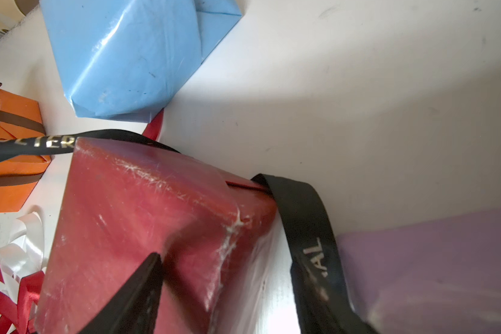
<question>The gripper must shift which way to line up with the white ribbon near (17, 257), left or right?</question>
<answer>left</answer>
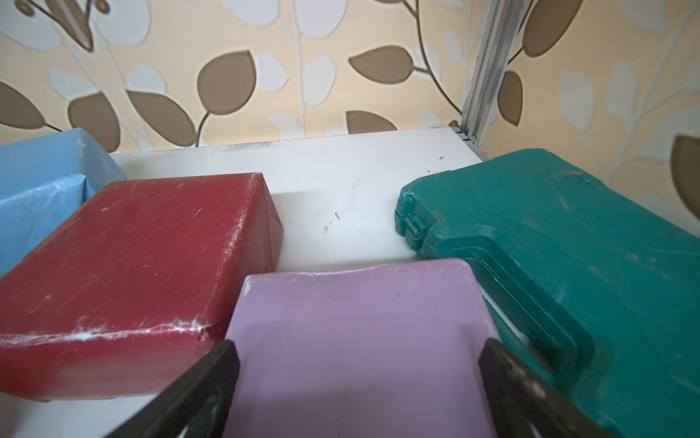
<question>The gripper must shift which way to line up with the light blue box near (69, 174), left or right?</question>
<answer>left</answer>
